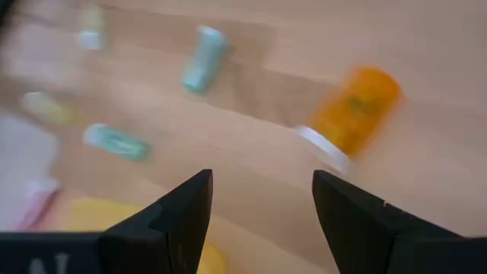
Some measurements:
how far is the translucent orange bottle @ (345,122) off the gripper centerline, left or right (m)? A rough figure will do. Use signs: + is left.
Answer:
-0.06
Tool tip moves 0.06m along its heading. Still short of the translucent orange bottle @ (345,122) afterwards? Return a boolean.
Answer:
true
